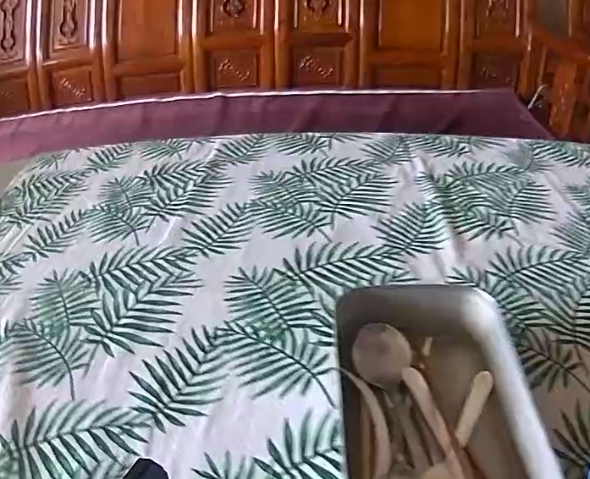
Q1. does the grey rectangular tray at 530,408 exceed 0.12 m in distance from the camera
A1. Yes.

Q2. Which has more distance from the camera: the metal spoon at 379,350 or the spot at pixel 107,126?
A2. The spot at pixel 107,126.

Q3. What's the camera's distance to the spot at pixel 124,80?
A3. 1.395 m.

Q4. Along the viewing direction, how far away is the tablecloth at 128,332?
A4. 0.438 m.

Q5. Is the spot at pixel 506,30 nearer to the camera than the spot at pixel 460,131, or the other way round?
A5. The spot at pixel 460,131.

